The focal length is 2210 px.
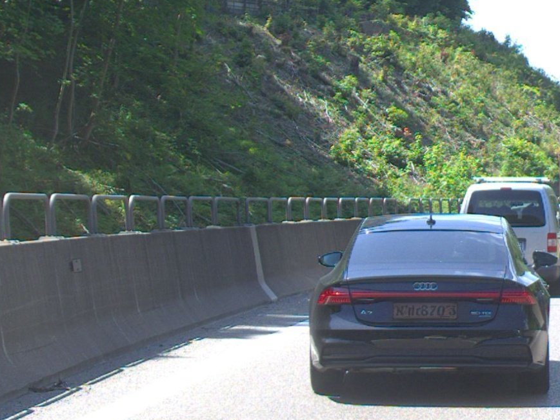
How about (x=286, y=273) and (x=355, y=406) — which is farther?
(x=286, y=273)

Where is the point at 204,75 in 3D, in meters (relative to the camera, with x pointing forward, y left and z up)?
(78.16, 2.64, 4.73)

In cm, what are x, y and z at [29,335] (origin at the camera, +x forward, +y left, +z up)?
(1762, 199, -99)

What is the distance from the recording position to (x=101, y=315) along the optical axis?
20.5 meters

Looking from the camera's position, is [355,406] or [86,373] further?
[86,373]

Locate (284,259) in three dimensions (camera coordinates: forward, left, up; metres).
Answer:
(33.24, -0.07, -0.73)

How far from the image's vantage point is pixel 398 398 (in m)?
16.9

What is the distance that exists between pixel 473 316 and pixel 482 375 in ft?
1.42

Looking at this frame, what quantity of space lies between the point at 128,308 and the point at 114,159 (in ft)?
185

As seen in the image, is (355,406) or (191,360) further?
(191,360)

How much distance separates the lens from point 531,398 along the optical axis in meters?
16.8

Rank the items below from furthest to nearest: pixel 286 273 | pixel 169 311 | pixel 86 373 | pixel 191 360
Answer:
pixel 286 273, pixel 169 311, pixel 191 360, pixel 86 373

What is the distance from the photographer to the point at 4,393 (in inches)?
629

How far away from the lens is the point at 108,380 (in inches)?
726

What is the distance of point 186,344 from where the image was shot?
22845mm

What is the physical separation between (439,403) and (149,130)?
61017 millimetres

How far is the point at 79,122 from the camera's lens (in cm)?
7707

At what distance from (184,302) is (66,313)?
5.81 meters

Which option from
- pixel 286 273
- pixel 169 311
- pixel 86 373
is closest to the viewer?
pixel 86 373

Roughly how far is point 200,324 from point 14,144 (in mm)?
43925

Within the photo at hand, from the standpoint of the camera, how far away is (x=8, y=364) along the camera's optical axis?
16764 millimetres

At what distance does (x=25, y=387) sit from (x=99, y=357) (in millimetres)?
2785

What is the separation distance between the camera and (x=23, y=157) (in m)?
70.4
